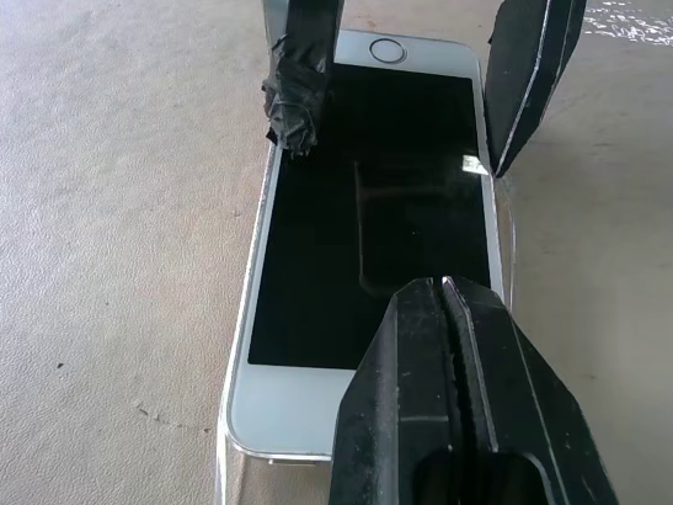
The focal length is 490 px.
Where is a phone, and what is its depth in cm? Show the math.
Position in the image: (386, 206)
Edge pixels: (255, 231), (501, 276)
Size in pixels = √((501 - 255)² + (276 - 231)²) = 250 px
True size ≈ 6.0 cm
Distance = focal length · true size / size in pixels = 490 · 6.0 / 250 = 11.8 cm
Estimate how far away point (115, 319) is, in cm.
10.8
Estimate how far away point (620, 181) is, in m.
0.153
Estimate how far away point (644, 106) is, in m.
0.178
